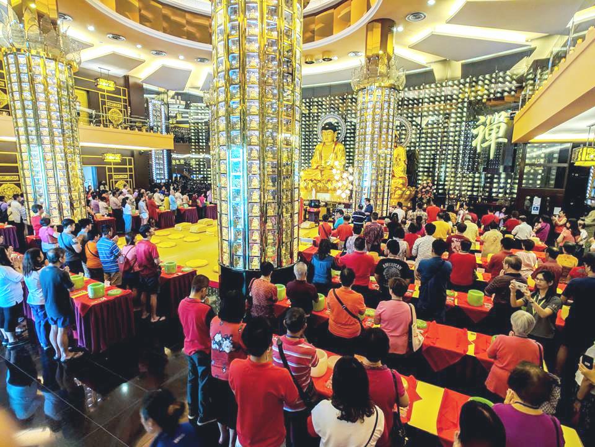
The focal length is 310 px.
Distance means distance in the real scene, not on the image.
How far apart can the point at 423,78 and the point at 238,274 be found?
48.1 feet

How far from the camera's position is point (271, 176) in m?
5.24

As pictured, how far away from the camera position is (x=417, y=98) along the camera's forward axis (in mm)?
15445

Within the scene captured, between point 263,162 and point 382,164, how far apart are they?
23.9 feet

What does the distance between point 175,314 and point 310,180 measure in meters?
10.9

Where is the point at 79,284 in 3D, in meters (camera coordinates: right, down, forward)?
(-3.04, 0.84, 4.34)

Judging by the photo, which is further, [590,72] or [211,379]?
[590,72]

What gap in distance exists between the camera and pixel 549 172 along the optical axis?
450 inches

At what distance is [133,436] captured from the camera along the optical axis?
2.89m

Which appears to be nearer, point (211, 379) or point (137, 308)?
point (211, 379)

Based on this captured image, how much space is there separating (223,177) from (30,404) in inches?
143

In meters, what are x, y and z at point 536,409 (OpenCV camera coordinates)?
(1.23, 0.96, 1.61)

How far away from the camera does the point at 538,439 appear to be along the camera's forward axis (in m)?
1.55

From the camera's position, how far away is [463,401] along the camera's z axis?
2248 millimetres

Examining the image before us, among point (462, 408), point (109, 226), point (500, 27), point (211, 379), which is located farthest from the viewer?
point (500, 27)

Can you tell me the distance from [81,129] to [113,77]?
221 inches

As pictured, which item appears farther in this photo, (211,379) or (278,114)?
(278,114)

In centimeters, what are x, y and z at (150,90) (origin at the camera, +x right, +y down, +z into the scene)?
(-978, -887, 2083)

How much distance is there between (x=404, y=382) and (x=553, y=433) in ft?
3.33

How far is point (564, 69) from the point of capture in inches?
196

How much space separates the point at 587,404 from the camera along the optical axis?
9.20ft

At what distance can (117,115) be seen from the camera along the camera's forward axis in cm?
1620

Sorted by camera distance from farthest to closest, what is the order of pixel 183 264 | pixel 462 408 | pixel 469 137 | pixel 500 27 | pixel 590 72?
pixel 469 137 → pixel 500 27 → pixel 183 264 → pixel 590 72 → pixel 462 408
